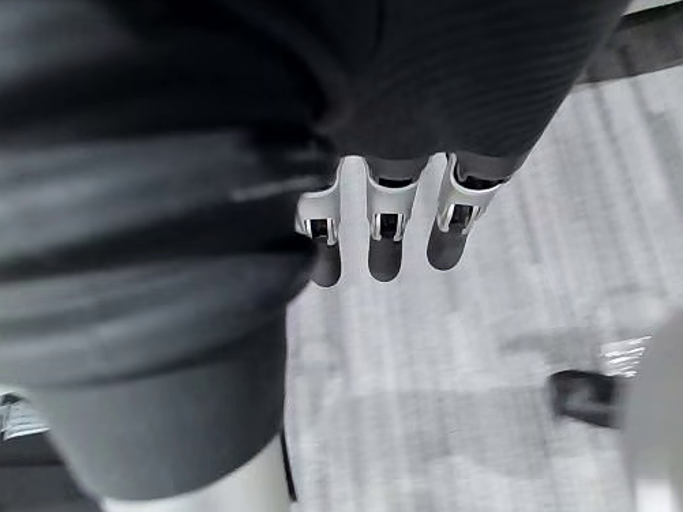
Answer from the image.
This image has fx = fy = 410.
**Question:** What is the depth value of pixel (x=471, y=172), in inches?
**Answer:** approx. 4.3 in

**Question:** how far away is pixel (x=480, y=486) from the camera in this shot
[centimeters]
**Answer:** approx. 51.1 cm

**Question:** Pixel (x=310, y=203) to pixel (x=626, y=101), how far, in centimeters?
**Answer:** approx. 71.2 cm

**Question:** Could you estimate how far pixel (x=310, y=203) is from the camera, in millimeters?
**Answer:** approx. 126 mm

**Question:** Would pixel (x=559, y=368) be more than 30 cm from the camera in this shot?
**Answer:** yes

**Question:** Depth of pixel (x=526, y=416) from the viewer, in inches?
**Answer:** approx. 20.7 in

